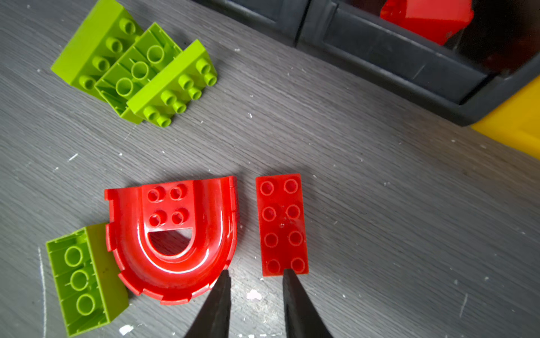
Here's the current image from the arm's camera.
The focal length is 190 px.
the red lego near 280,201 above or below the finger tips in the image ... above
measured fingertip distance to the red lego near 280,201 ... 4.6 centimeters
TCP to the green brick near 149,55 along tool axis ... 9.4 centimeters
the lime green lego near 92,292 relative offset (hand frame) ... left 12.3 centimeters, down 4.8 centimeters and forward 2.2 centimeters
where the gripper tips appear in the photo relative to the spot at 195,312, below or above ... above
